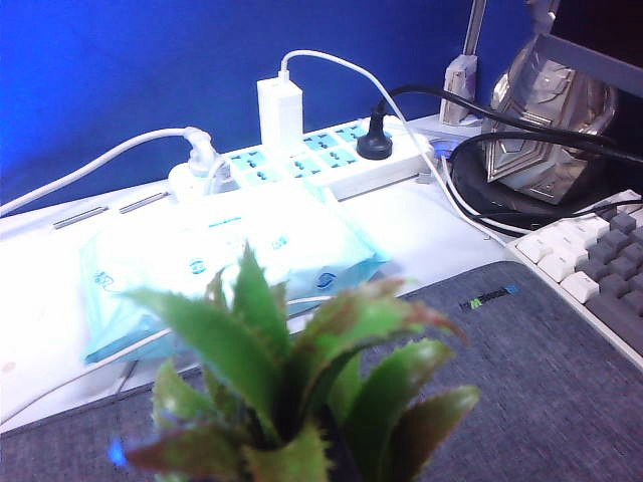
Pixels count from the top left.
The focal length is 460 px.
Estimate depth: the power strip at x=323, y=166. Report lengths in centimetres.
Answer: Approx. 46.6 cm.
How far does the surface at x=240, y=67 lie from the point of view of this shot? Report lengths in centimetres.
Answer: Approx. 46.9 cm.
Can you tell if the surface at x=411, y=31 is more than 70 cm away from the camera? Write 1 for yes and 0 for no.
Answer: 0
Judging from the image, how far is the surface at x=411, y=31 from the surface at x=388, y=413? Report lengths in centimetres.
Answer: Approx. 53.6 cm.
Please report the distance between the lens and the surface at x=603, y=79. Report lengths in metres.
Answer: Approx. 0.301 m.
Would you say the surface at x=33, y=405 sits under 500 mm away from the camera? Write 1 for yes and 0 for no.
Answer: 1
